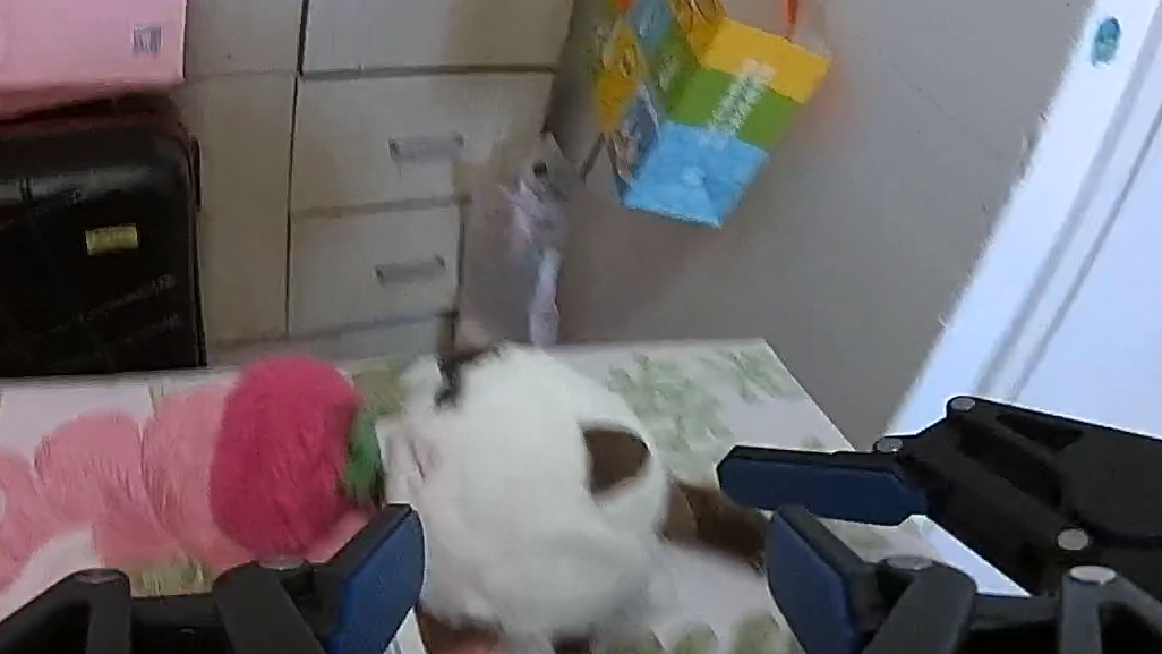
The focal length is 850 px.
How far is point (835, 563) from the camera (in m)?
0.108
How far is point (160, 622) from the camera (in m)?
0.085
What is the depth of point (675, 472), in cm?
30.3
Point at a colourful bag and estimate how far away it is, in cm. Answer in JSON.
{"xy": [699, 82], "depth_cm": 64.5}
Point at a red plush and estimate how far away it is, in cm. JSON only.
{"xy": [290, 409], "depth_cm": 21.0}
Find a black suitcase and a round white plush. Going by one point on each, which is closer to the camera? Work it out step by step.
Black suitcase: at (39, 246), depth ≈ 60.2 cm
Round white plush: at (522, 553), depth ≈ 19.6 cm
Depths: 19.6 < 60.2
Closer to the camera: round white plush
